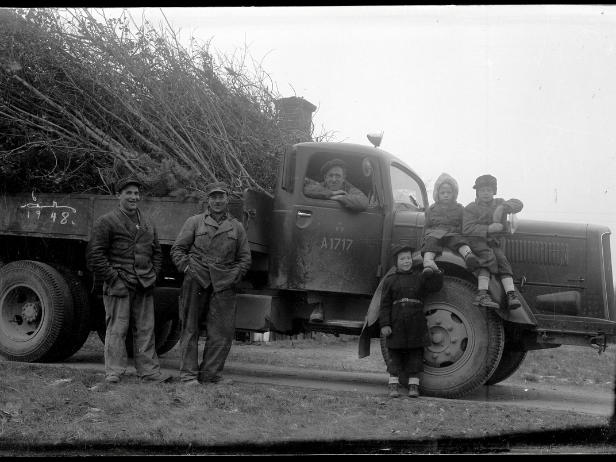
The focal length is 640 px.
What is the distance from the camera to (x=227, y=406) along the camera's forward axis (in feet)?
15.5

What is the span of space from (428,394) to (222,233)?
223cm

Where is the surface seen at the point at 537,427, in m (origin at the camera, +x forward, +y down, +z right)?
(4.39, 1.34, 1.56)

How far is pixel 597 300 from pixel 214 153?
3937 millimetres

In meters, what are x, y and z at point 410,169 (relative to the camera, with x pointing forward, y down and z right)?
(6.71, -0.64, 1.07)

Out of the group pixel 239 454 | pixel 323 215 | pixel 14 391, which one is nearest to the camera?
pixel 239 454

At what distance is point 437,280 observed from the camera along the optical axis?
17.6 ft

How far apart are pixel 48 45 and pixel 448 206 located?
448cm

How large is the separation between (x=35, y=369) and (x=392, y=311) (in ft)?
10.8

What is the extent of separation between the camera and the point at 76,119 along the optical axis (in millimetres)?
6749

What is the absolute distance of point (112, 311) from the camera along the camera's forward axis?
5.71 m

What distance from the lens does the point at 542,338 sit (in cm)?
533

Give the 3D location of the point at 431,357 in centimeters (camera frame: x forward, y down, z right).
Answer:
(535, 105, 102)

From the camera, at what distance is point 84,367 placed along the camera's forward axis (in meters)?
6.29

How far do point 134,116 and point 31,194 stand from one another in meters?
1.32

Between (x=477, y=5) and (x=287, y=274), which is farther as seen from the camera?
(x=287, y=274)

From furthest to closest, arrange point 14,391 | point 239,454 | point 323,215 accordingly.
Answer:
1. point 323,215
2. point 14,391
3. point 239,454

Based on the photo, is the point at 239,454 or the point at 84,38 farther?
the point at 84,38

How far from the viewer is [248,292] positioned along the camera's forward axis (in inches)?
243

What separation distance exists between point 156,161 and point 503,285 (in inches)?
144

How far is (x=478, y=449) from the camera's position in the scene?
4209mm

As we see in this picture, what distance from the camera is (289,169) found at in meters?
6.01

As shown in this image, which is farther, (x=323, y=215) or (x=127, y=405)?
(x=323, y=215)
